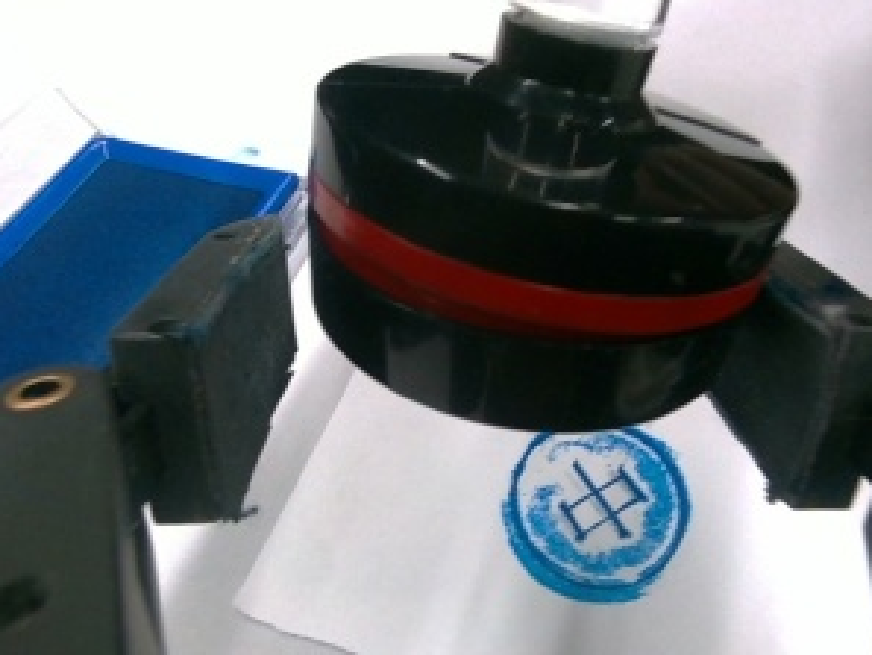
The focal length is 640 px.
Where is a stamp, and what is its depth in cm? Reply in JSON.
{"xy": [597, 503], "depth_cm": 14.7}
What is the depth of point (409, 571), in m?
0.142
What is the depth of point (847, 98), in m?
0.221
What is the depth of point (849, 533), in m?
0.137
